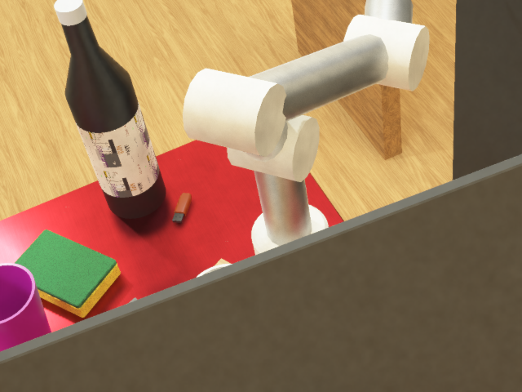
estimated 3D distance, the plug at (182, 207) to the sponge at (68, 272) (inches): 6.3
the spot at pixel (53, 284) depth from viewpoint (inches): 42.4
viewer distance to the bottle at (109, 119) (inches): 41.0
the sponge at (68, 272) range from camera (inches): 42.8
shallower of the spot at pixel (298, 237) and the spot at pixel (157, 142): spot at pixel (298, 237)
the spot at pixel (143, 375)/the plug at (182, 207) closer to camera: spot at pixel (143, 375)
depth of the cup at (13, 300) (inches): 40.8
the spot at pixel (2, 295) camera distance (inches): 40.3
